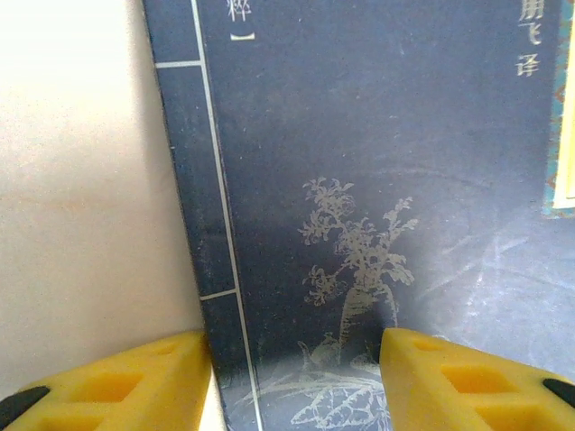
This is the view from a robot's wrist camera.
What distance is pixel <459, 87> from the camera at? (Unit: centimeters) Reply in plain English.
The depth of pixel <459, 87> is 8.3 cm.
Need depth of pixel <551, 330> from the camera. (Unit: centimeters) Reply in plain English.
From the lens, pixel <551, 330> is about 10.7 cm away.
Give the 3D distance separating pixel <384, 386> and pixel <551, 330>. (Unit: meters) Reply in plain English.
The Euclidean distance from pixel <384, 386> to pixel <551, 330> measures 0.059 m.
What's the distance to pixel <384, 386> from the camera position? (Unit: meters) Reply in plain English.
Measured from the camera, pixel <384, 386> is 0.090 m away.
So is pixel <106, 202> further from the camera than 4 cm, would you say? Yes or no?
yes
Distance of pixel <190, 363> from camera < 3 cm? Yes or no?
no
